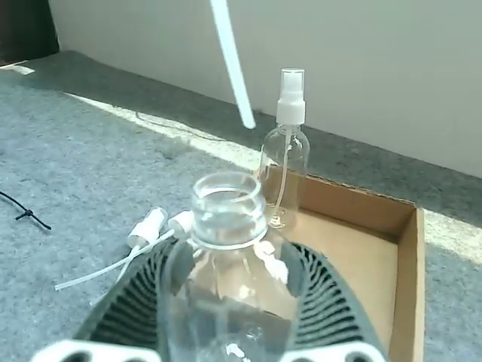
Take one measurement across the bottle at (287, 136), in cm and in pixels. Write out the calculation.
Actual span: about 14.4 cm
Edges: (274, 227), (298, 69)
Apparent span = sqrt((298 - 274)^2 + (227 - 69)^2) = 160 px
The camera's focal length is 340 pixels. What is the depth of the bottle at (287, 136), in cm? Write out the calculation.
Distance from the camera = focal length * actual span / apparent span = 340 * 14.4 / 160 = 30.6 cm
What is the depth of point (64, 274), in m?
0.271
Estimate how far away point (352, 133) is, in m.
0.475
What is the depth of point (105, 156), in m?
0.407
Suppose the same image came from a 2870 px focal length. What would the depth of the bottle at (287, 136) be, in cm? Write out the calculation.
Distance from the camera = focal length * actual span / apparent span = 2870 * 14.4 / 160 = 258.3 cm
